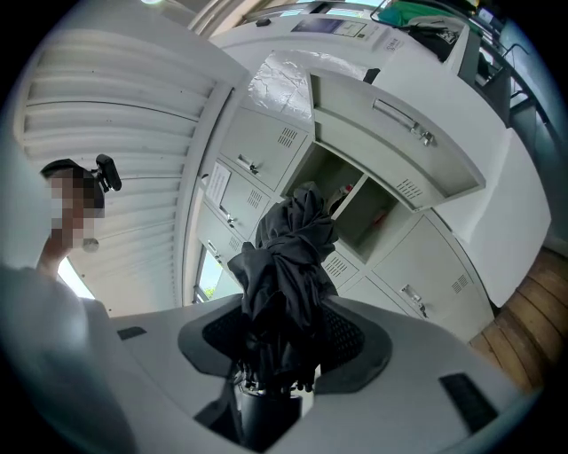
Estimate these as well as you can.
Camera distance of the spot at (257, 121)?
Maybe 50.3 cm.

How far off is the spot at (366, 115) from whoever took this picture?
Maybe 22.0 cm.

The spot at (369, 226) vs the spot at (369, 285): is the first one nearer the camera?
No

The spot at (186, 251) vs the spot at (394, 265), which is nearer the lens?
The spot at (394, 265) is closer.

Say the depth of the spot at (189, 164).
The spot at (189, 164) sits about 131.4 cm away.

